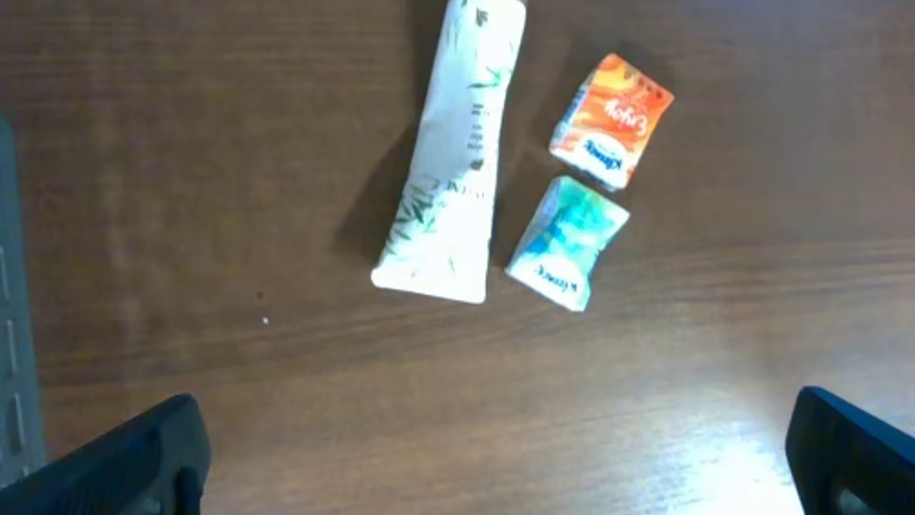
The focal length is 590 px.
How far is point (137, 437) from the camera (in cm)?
8.0
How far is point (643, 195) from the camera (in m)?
0.41
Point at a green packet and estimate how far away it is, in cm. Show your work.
Location: (579, 221)
Edges: (542, 293), (593, 192)
Size in pixels = sqrt((593 - 542)**2 + (293 - 192)**2) = 113 px
Actual size ~ 7.0 cm
Distance from the camera = focal length * actual size / size in pixels = 590 * 7.0 / 113 = 36.5 cm
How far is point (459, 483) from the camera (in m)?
0.38
